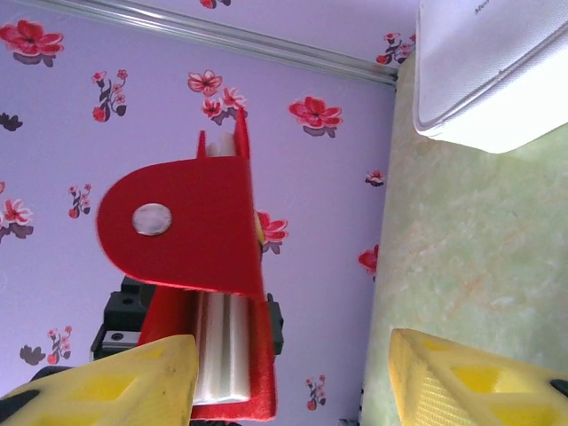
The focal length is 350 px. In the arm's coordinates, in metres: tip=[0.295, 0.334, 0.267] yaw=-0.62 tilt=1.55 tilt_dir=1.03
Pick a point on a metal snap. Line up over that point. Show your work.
Metal snap: pixel (152, 219)
Spot straight below the gripper: (292, 348)
Error right in the picture: about 0.021 m, after correcting for the viewing angle (in raw pixels, the point is left of the landing spot)
Error up in the picture: about 0.017 m
Picture right, in the arm's axes = (cos(yaw), sin(yaw)) = (cos(-0.62), sin(-0.62)) = (0.814, -0.581)
Picture up, in the arm's axes = (-sin(yaw), cos(yaw)) = (0.581, 0.814)
Move = error right * picture right + error up * picture up = 0.021 * (0.814, -0.581) + 0.017 * (0.581, 0.814) = (0.027, 0.002) m
New position = tip + move = (0.295, 0.334) + (0.027, 0.002) = (0.322, 0.336) m
Length of the move = sqrt(0.027^2 + 0.002^2) = 0.027 m
Lined up to begin with (within 0.02 m)? 0.027 >= 0.02, so no
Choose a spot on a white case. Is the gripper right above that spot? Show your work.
White case: pixel (497, 71)
Spot straight below the gripper: (292, 348)
Error right in the picture: about 0.080 m
Error up in the picture: about 0.227 m
Picture right, in the arm's axes = (cos(yaw), sin(yaw)) = (cos(-0.62), sin(-0.62)) = (0.814, -0.581)
Picture up, in the arm's axes = (-sin(yaw), cos(yaw)) = (0.581, 0.814)
Move = error right * picture right + error up * picture up = 0.080 * (0.814, -0.581) + 0.227 * (0.581, 0.814) = (0.197, 0.138) m
New position = tip + move = (0.295, 0.334) + (0.197, 0.138) = (0.492, 0.472) m
Length of the move = sqrt(0.197^2 + 0.138^2) = 0.241 m
Lined up (within 0.02 m)? 0.241 >= 0.02, so no
